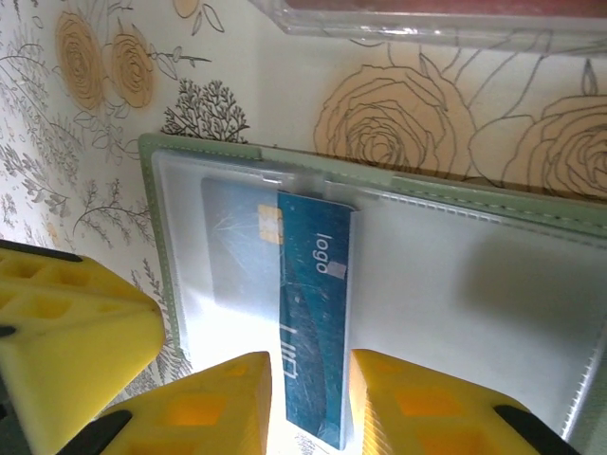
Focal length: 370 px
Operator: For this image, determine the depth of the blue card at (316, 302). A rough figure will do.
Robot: Around 4 in.
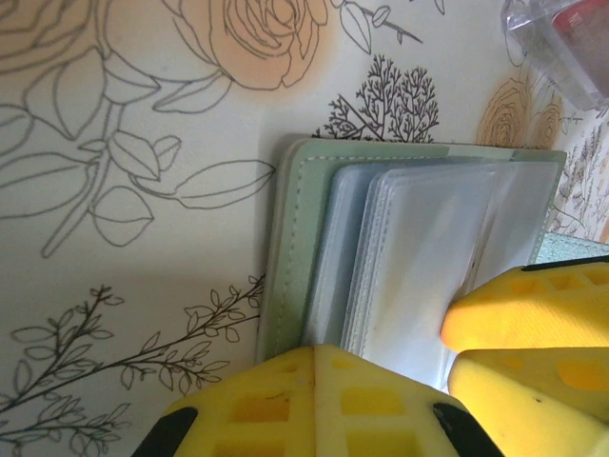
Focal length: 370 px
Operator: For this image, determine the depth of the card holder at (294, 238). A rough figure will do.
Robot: Around 3 in.
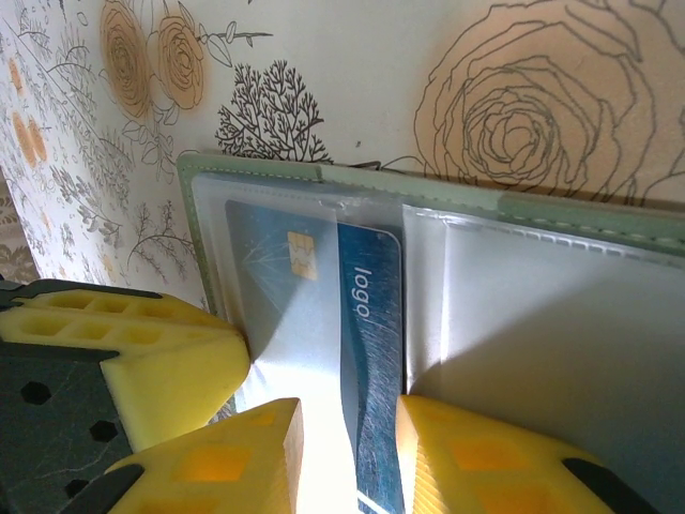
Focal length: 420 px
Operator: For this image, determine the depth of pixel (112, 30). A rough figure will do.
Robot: Around 6 in.
